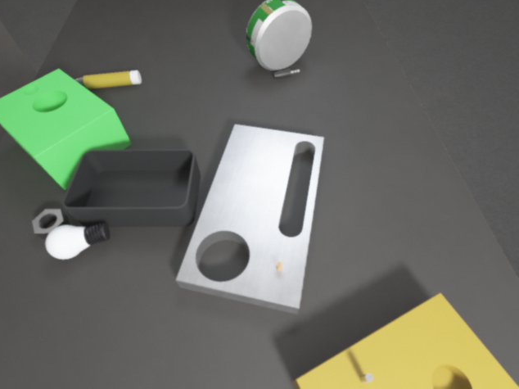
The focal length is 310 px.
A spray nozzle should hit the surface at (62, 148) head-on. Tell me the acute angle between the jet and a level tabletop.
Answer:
roughly 0 deg
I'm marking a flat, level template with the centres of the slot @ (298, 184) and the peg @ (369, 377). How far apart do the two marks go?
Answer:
roughly 167 mm
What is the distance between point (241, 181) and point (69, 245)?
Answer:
roughly 162 mm
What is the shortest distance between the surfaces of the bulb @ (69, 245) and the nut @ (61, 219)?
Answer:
roughly 6 mm
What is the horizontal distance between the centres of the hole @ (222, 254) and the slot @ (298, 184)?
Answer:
roughly 101 mm
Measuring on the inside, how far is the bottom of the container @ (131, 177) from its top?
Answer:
roughly 32 mm
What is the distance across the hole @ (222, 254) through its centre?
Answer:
roughly 47 mm
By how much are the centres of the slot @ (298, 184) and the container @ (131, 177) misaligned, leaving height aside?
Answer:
roughly 159 mm
